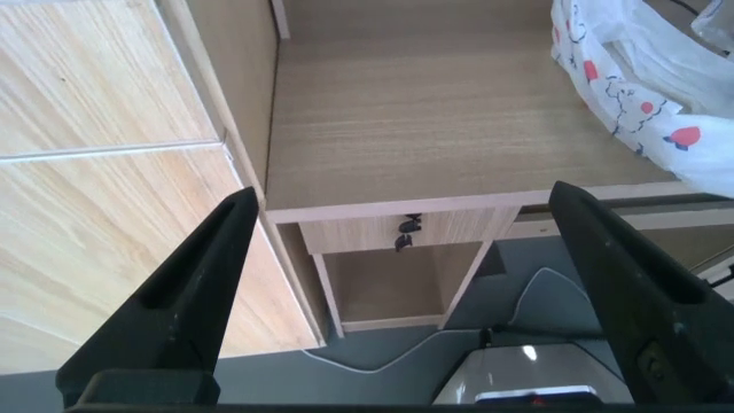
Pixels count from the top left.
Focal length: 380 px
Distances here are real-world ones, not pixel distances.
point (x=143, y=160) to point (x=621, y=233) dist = 0.368 meters
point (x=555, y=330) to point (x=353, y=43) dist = 0.926 meters
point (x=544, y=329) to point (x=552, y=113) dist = 0.750 meters
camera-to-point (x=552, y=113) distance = 0.514 meters
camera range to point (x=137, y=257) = 0.498 meters
